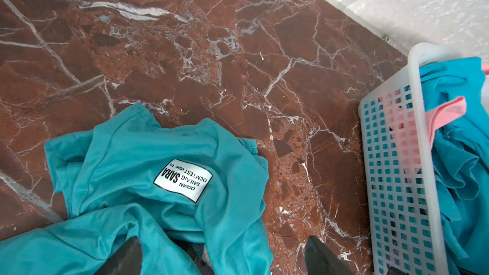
**Does the small white label have a width larger than 64 mm?**
No.

**Does the teal t-shirt at <152, 183> have to shift right or left so it's in the horizontal middle of the photo?**
Right.

